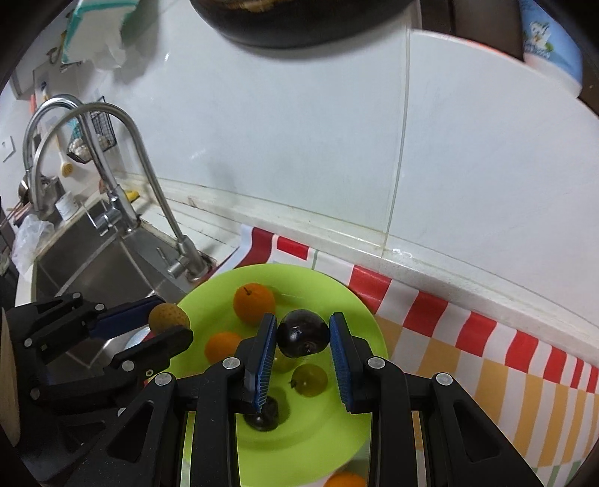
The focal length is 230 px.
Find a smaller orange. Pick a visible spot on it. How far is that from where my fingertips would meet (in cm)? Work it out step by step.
Where the fingertips would meet: pixel (305, 321), depth ≈ 12.9 cm
Smaller orange: pixel (252, 300), depth ≈ 20.0 cm
Forward = object depth − fingertip depth = 20.0 − 12.9 = 7.1 cm
Right of the fingertips ≈ -4.6 cm
Down from the fingertips ≈ 0.1 cm
Distance = √(forward² + right² + down²) = √(7.1² + (-4.6)² + 0.1²) = 8.5 cm
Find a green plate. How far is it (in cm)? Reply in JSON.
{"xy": [319, 436], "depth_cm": 13.5}
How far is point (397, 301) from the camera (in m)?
0.218
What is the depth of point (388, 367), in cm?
7.3
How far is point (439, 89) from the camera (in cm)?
10.3
